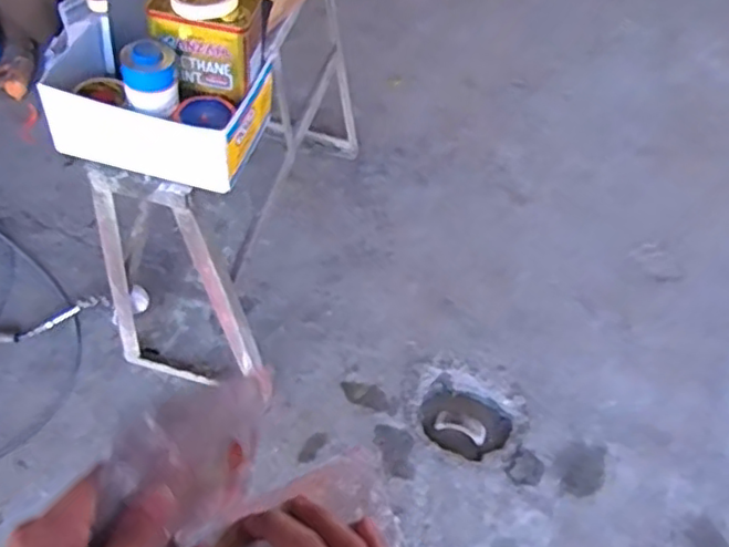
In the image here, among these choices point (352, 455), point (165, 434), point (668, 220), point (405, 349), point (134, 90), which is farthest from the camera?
point (668, 220)

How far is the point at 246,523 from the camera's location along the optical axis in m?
0.399

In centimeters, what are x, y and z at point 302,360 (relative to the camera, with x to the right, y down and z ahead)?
(-16.4, 22.8, 182.1)

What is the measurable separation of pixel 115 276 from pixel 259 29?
0.639 m

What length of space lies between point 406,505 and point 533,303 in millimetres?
722

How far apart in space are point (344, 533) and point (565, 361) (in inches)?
63.50

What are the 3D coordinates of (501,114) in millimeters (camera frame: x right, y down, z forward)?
(516, -601, 2665)

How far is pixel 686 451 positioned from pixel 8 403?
171.1 centimetres

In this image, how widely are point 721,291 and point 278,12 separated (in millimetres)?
1530

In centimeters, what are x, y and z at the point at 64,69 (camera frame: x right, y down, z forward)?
(-57.5, -39.2, 129.5)

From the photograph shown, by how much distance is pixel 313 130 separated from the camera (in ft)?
7.972

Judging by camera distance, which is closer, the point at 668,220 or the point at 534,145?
the point at 668,220

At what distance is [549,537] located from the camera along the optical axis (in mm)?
1610

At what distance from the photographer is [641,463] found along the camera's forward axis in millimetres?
1745

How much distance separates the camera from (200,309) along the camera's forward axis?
1.945 m

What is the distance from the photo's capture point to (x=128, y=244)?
60.78 inches

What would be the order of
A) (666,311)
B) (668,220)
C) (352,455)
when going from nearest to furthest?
1. (352,455)
2. (666,311)
3. (668,220)

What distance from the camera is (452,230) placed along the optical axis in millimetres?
2166

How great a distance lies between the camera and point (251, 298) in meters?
1.912

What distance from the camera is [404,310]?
198.0cm

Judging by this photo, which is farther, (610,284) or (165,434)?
(610,284)

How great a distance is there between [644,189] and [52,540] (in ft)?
7.827
